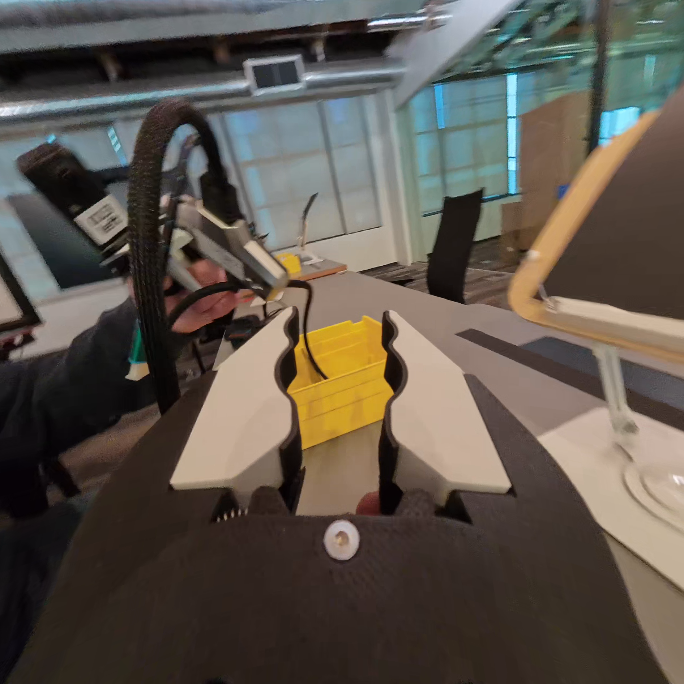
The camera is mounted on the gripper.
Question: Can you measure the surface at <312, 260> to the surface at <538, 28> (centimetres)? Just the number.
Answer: 448.6

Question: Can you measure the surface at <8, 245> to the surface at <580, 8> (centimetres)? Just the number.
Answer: 784.2

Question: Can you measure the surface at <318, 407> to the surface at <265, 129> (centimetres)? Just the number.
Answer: 542.9

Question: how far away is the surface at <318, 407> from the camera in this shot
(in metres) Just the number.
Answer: 0.394

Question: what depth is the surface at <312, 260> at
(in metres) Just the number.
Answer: 2.536

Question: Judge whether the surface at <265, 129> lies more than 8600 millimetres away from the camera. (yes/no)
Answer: no

